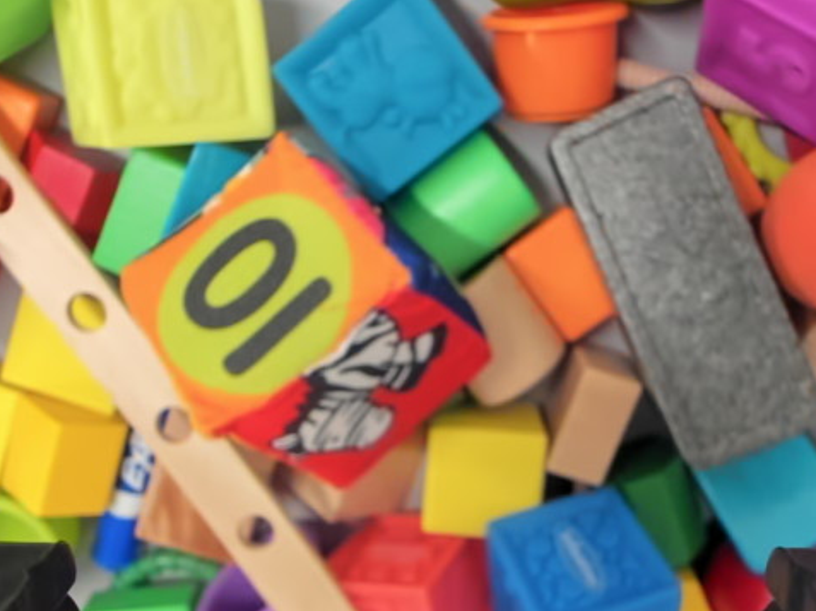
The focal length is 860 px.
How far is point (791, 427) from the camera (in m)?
0.300
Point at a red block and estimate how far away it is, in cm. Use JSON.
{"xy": [418, 586], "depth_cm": 31.8}
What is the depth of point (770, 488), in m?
0.336
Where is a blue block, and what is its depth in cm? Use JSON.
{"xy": [387, 83], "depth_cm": 28.4}
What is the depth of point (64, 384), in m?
0.342
